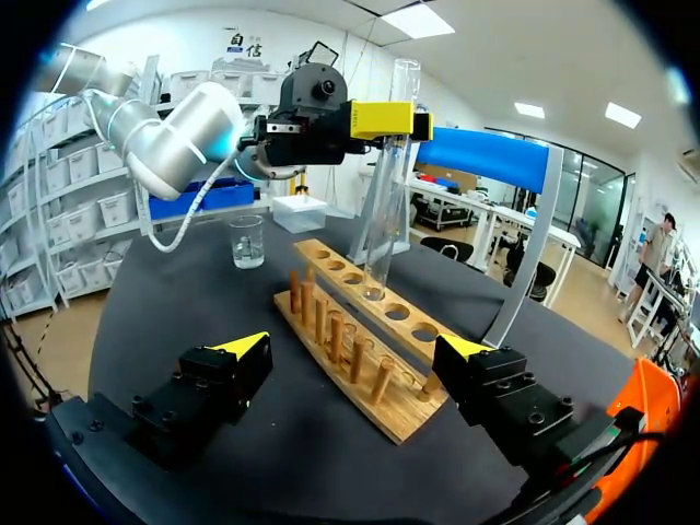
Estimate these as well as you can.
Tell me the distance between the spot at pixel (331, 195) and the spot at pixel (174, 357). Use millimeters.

roughly 2699 millimeters

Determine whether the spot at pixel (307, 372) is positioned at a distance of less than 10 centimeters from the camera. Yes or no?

no

